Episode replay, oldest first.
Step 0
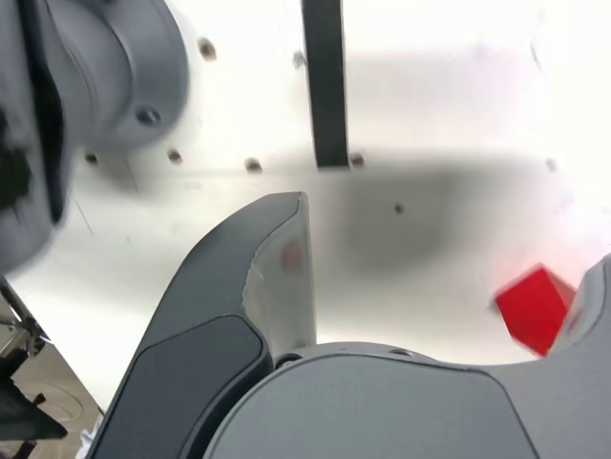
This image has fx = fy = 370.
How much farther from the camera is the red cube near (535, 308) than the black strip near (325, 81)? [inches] 1.9 inches
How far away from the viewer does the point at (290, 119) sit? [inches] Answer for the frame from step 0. 8.4 inches
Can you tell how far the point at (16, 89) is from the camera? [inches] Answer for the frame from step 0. 4.9 inches
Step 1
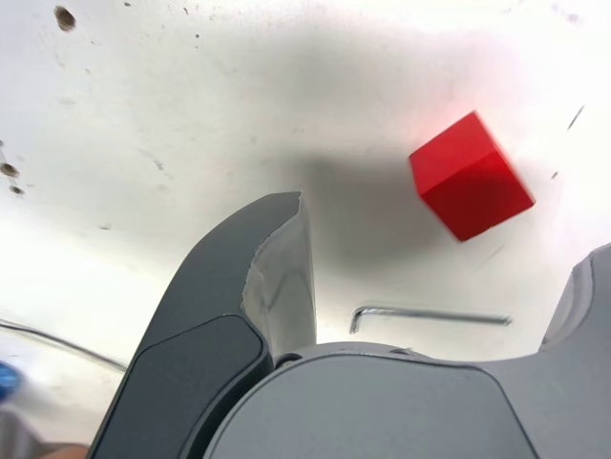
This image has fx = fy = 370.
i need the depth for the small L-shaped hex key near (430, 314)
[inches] 11.5 inches
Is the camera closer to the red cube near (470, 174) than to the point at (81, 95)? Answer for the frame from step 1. yes
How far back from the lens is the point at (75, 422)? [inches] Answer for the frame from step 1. 20.5 inches
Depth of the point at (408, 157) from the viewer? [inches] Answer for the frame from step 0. 8.6 inches
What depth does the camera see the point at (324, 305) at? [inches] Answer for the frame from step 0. 11.8 inches
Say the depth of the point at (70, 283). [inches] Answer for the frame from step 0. 12.5 inches
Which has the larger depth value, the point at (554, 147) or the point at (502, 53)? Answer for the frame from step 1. the point at (554, 147)
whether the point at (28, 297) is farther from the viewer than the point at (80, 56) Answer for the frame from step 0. yes
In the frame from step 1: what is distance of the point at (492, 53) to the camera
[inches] 6.7 inches
